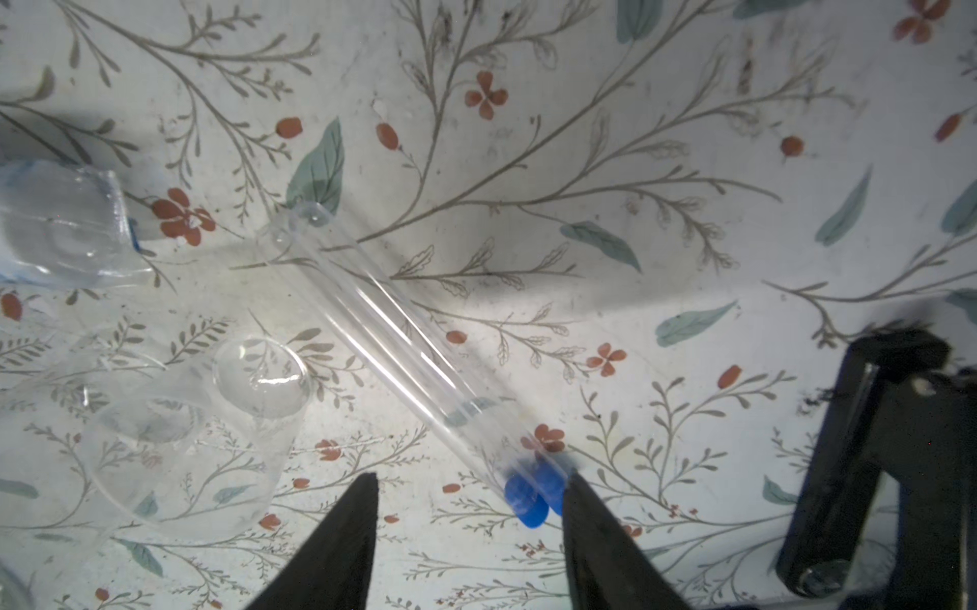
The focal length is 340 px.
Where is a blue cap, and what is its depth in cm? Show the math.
Pixel: (527, 502)
Edges: (506, 483), (543, 521)
Apparent size = √((543 - 506)² + (521 - 483)²) = 53 px
True size ≈ 2.3 cm
Depth = focal length × true size / apparent size = 340 × 2.3 / 53 = 14.8 cm
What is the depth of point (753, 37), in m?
0.101
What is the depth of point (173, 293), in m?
0.128
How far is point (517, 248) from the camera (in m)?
0.123
